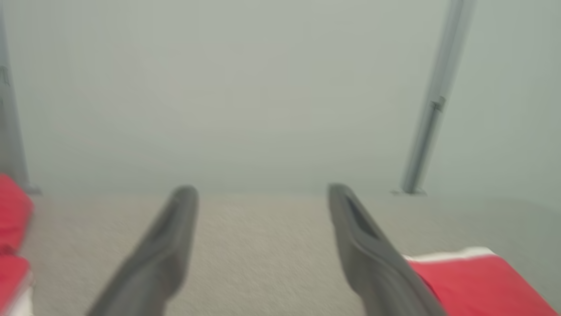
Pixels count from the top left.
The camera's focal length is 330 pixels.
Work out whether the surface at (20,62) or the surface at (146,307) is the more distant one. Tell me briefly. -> The surface at (20,62).
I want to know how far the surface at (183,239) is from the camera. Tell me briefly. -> Somewhere near 0.084 metres.
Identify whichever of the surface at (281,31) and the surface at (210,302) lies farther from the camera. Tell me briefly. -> The surface at (281,31) lies farther out.
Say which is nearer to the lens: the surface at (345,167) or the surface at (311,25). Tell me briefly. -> Looks like the surface at (311,25).
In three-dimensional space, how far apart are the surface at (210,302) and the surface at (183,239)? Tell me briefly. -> It comes to 0.236 metres.
